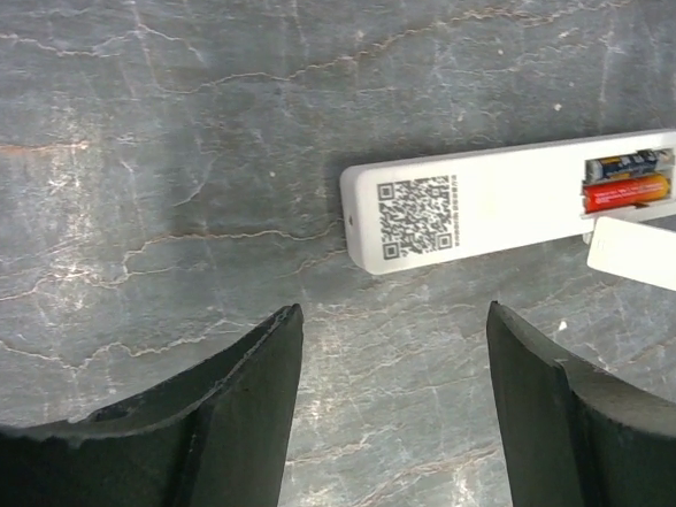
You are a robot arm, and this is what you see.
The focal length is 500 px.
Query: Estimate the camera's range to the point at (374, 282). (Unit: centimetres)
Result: 18.7 cm
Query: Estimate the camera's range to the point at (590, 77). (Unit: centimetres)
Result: 19.2 cm
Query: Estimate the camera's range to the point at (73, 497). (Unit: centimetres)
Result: 5.4 cm
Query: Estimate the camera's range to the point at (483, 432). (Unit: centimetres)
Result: 21.6 cm
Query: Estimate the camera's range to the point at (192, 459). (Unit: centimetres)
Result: 7.4 cm
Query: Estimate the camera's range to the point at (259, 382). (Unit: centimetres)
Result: 10.6 cm
